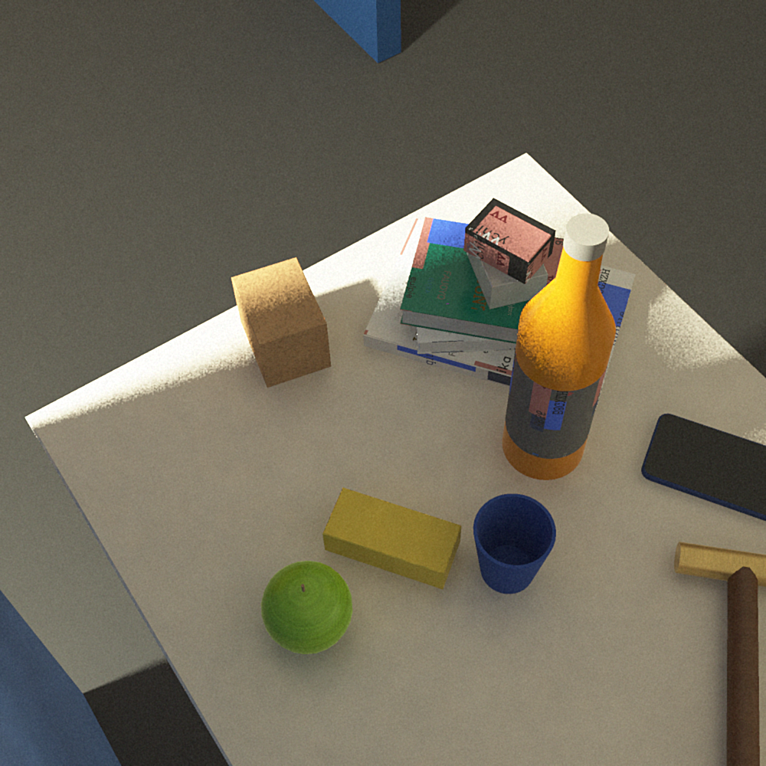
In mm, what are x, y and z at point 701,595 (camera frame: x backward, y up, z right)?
(-934, -182, 273)

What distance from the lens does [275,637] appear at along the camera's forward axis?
0.88 meters

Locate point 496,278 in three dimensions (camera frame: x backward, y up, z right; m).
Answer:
(-1.006, 0.096, 0.105)

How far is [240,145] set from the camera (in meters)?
2.18

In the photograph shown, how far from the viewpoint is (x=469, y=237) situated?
100.3cm

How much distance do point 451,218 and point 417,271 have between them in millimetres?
143

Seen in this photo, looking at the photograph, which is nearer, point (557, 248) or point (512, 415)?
point (512, 415)

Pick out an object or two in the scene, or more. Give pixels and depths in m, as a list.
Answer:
- cup [512, 541]: 0.952 m
- box [282, 322]: 1.011 m

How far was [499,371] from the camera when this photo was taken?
104.1 centimetres

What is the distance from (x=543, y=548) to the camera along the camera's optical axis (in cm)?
90.9

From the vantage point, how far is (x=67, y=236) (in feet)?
6.74

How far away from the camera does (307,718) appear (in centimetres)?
88.2

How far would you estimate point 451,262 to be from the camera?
1.06 meters

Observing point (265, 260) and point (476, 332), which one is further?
point (265, 260)

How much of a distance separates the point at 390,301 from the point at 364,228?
0.98 m

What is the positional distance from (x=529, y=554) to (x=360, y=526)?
0.491ft

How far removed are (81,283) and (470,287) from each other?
1.14 meters

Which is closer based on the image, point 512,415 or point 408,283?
point 512,415
